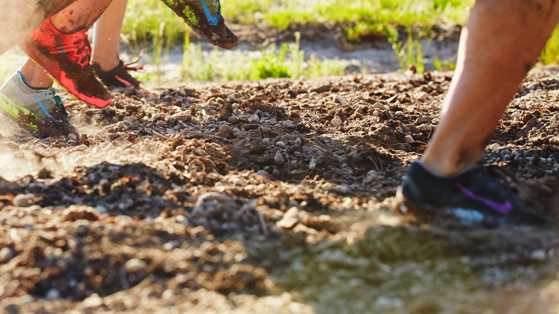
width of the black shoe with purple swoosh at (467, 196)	9cm.
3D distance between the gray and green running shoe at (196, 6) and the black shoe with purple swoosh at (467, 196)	88cm.
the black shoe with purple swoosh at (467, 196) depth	150cm.
